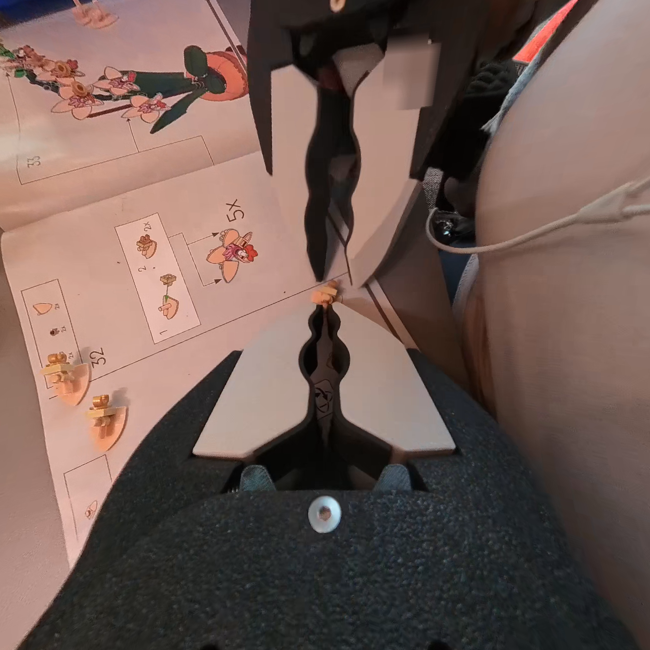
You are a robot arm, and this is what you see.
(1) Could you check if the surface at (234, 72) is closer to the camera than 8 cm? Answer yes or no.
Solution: No
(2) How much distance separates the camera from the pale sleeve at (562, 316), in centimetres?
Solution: 8.0 cm
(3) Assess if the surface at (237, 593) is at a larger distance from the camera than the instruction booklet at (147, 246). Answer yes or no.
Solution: No
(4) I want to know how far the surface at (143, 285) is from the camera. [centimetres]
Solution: 14.7 cm
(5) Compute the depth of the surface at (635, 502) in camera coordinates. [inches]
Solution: 2.4 in
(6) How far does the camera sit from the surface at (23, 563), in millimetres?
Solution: 112 mm
